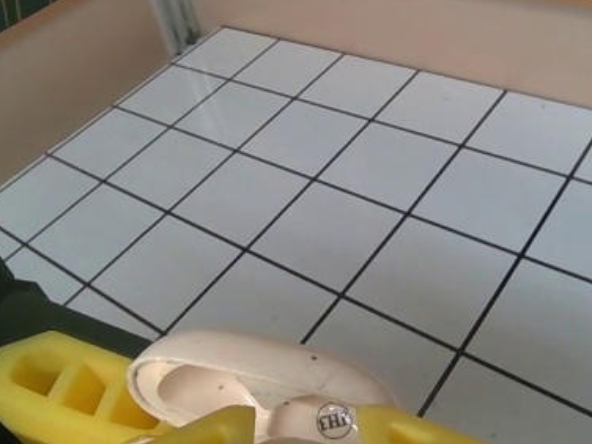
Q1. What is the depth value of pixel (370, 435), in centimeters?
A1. Approximately 7.9 cm.

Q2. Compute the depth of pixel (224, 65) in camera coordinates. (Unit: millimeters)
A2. Estimated at 767 mm.

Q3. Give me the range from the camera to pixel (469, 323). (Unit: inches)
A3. Somewhere near 17.4 in.

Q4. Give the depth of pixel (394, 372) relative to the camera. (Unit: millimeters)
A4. Roughly 427 mm.

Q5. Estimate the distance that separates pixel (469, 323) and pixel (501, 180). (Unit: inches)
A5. Somewhere around 6.1 in.

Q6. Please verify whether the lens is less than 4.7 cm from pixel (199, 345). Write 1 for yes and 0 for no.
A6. 0

